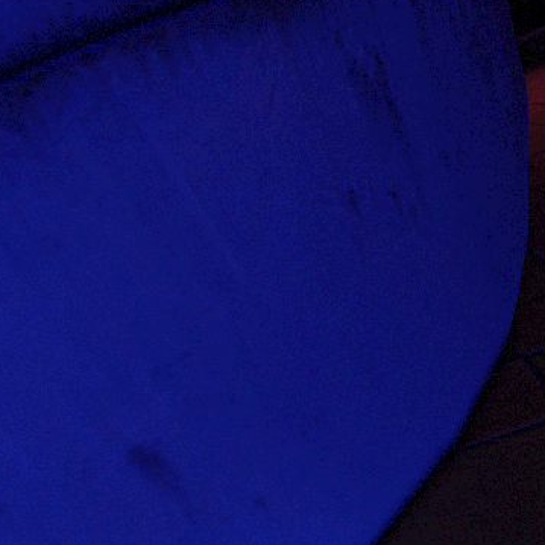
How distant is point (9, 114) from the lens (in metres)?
0.84

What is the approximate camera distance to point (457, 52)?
1599 mm

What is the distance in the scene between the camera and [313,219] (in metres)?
1.18

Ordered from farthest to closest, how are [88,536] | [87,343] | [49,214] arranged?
[88,536], [87,343], [49,214]

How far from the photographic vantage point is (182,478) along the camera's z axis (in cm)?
108

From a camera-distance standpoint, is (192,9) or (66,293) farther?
(192,9)

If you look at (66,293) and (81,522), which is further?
(81,522)

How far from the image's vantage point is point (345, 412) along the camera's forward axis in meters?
1.34

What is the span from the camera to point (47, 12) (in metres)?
0.85

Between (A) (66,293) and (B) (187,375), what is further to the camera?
(B) (187,375)

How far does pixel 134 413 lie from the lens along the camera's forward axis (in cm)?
100

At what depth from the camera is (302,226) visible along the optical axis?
1164mm

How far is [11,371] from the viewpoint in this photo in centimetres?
89

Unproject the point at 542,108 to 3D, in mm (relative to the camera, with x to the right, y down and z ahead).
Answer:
(3553, -2140, 6438)

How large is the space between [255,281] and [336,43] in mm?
614

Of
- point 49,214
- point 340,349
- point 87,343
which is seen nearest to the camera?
point 49,214

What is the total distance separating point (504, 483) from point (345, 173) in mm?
1267

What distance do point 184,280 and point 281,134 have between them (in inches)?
15.9

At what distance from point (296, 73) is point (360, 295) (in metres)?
0.56

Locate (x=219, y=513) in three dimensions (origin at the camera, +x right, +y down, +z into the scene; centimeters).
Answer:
(-13, 60, 117)

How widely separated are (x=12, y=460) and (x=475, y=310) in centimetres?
155

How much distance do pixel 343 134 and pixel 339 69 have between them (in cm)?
15

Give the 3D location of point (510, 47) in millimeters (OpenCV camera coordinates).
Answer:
(1062, -995, 2197)
